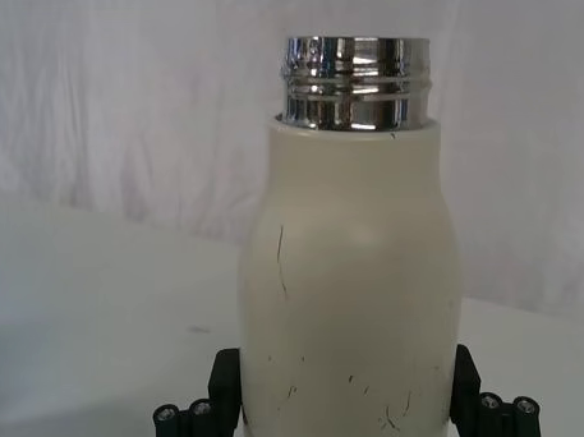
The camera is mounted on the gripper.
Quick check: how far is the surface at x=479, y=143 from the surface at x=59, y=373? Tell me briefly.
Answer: The distance is about 400mm.
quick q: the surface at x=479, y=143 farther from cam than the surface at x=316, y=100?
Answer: yes
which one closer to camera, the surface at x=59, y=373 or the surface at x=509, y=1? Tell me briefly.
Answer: The surface at x=59, y=373 sits closer.
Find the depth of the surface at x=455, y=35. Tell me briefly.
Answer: Depth: 452mm.
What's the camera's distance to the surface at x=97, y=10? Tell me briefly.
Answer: Close to 674mm.
